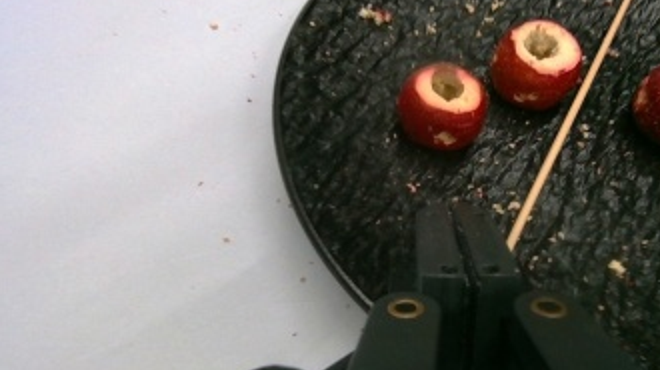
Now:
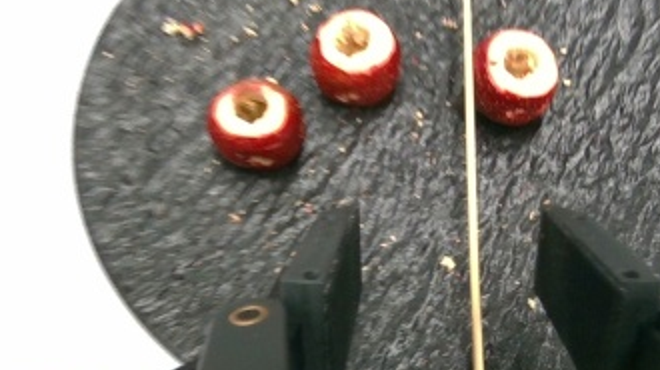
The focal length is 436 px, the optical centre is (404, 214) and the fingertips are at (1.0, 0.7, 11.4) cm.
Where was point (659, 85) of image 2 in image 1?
out of view
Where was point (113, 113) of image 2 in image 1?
[311, 74]
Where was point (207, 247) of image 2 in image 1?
[386, 209]
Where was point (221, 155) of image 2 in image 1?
[402, 128]
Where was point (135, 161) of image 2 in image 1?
[325, 119]
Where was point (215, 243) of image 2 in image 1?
[393, 207]
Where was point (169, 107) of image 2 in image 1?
[357, 79]
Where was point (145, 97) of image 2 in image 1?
[337, 66]
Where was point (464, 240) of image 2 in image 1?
[630, 248]
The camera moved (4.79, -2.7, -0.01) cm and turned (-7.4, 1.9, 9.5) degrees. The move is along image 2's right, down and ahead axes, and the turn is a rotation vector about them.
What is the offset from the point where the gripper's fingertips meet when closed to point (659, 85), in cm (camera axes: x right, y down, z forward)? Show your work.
Match in image 1: out of view, so can't triangulate
Depth by eye ≈ 15.3 cm
Right of the camera = (x − centre x) × depth ÷ focal length = (659 − 404) × 15.3 ÷ 436 = 8.9 cm
Down from the camera = (y − centre y) × depth ÷ focal length = (85 − 214) × 15.3 ÷ 436 = -4.5 cm
Offset = (right, down, depth) − fingertips = (8.9, -4.5, 15.3) − (1.0, 0.7, 11.4) = (7.9, -5.2, 3.9) cm
Between the fingers? no
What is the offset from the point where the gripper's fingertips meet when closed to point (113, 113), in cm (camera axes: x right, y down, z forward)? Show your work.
Match in image 1: (311, 74)
Lens distortion: small
Without the rotation = (311, 74) rotated by (7.4, -1.9, -9.5) degrees = (263, 28)
Shift in x = 263 − 113 = 150 px
Pixels from centre = 263 − 404 = -141 px
Depth = (focal length × move right − pixels from centre × move ahead) ÷ shift = (436 × 4.79 − (-141) × (-0.01)) ÷ 150 = (2088.44 − 1.41) ÷ 150 = 2087.03 ÷ 150 = 13.9 cm
Right of the camera = (x − centre x) × depth ÷ focal length = (113 − 404) × 13.9 ÷ 436 = -9.3 cm
Down from the camera = (y − centre y) × depth ÷ focal length = (113 − 214) × 13.9 ÷ 436 = -3.2 cm
Offset = (right, down, depth) − fingertips = (-9.3, -3.2, 13.9) − (1.0, 0.7, 11.4) = (-10.3, -3.9, 2.5) cm
Between the fingers? no
